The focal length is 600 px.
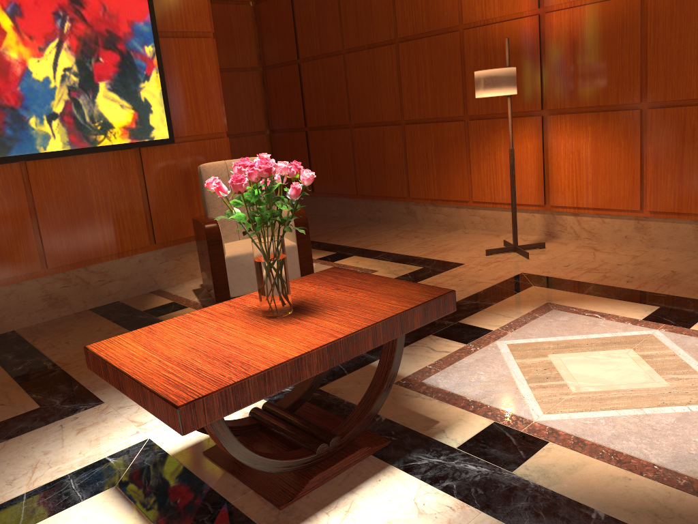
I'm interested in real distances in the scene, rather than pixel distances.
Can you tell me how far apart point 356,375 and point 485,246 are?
258cm

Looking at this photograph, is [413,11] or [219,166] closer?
[219,166]

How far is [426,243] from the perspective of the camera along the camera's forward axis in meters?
5.47

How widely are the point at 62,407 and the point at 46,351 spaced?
3.06 feet

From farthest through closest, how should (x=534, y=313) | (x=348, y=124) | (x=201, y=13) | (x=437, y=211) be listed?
(x=348, y=124) > (x=437, y=211) > (x=201, y=13) > (x=534, y=313)

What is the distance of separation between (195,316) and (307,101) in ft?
17.3

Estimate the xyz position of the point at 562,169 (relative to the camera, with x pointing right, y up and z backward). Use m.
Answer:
(1.76, 0.56, -4.98)

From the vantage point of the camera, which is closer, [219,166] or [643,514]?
[643,514]

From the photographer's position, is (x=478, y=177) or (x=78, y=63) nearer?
(x=78, y=63)

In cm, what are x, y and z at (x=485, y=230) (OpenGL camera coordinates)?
(130, 7, -575)

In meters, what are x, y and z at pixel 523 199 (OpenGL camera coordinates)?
(1.54, 0.34, -5.31)

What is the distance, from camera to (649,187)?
449cm

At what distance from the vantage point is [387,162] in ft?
21.2

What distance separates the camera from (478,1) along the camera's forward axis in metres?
5.23

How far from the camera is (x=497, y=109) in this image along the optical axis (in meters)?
5.32

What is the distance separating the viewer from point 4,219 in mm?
4012

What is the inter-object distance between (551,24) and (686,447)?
12.0 ft

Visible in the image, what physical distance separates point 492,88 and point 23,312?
3648mm

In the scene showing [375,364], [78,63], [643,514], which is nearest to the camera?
[643,514]

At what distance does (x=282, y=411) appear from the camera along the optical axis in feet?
7.84

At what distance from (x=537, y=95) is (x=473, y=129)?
71cm

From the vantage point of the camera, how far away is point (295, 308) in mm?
2293

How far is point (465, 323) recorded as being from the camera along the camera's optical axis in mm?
3449
